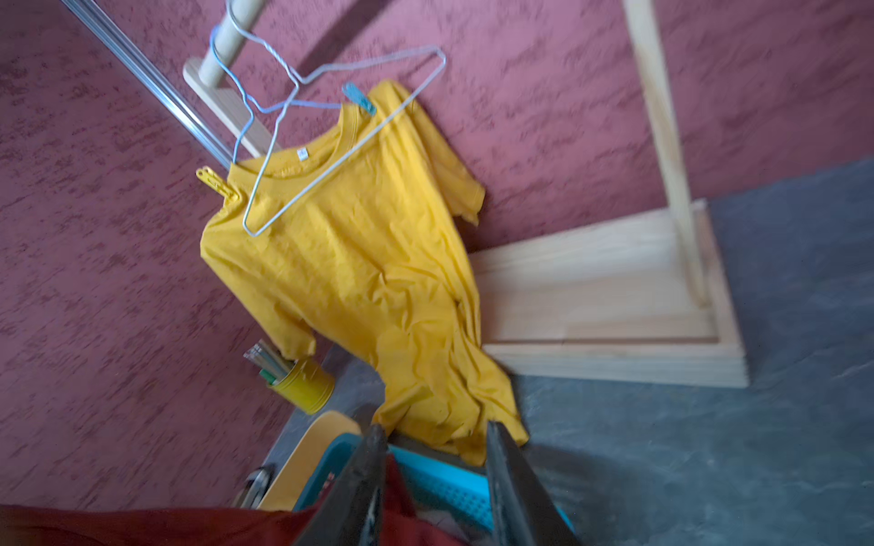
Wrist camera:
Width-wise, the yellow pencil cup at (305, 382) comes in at 10.8 centimeters.
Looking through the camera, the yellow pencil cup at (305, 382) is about 68.1 centimeters away.
